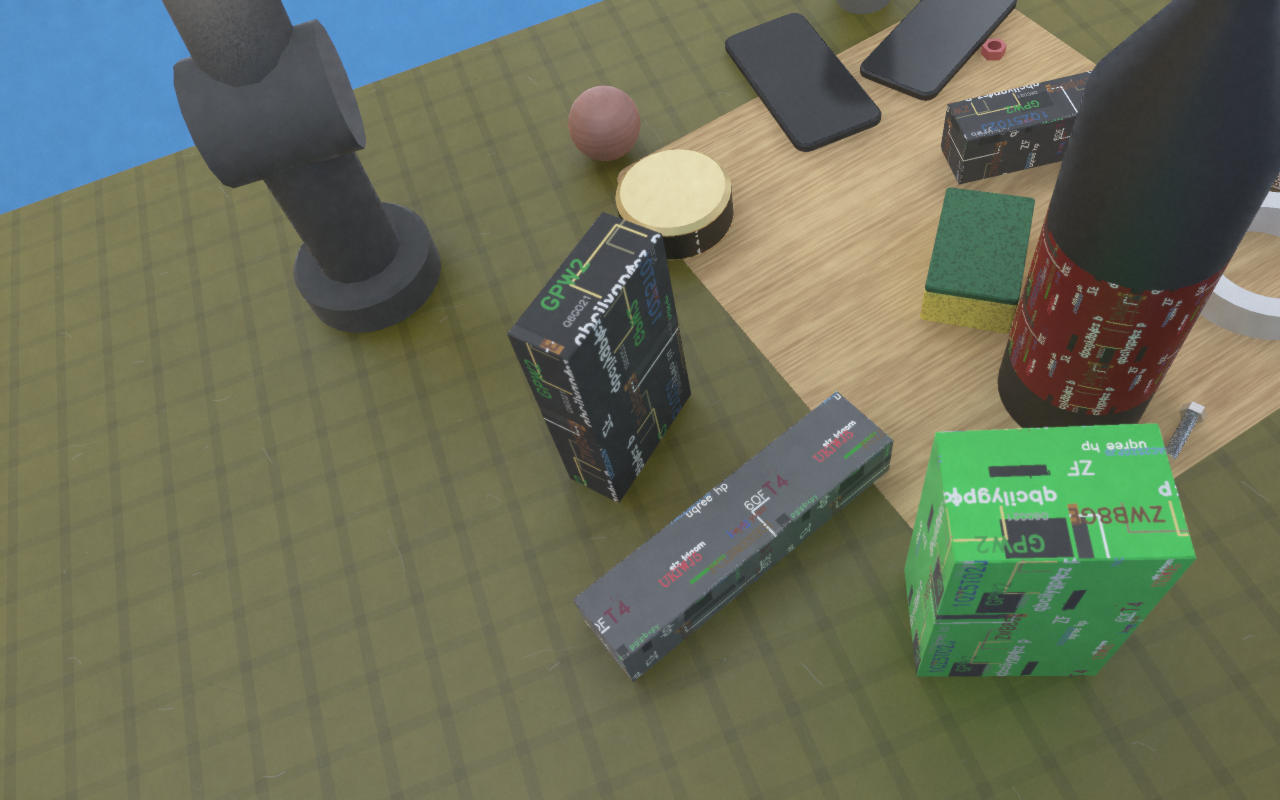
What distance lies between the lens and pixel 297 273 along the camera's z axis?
0.718 metres

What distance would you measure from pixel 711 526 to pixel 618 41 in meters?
0.495

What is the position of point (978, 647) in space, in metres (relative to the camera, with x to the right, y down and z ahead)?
(0.170, 0.125, 0.491)

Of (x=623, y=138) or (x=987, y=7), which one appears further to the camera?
(x=987, y=7)

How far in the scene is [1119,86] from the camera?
1.352 ft

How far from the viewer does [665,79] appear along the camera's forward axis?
2.709ft

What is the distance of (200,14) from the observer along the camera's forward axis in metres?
0.539

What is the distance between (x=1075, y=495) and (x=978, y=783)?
18.5 cm

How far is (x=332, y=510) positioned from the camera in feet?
2.124

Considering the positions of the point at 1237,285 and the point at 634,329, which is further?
the point at 1237,285

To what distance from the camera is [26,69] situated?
94.69 inches

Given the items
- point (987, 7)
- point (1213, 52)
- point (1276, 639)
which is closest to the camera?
point (1213, 52)

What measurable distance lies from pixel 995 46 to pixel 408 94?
49.7 cm

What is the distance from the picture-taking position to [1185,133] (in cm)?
39.6

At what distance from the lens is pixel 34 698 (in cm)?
60.6

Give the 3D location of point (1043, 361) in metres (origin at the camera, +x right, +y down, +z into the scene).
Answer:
(0.227, -0.022, 0.549)

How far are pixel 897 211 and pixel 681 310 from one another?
0.176m
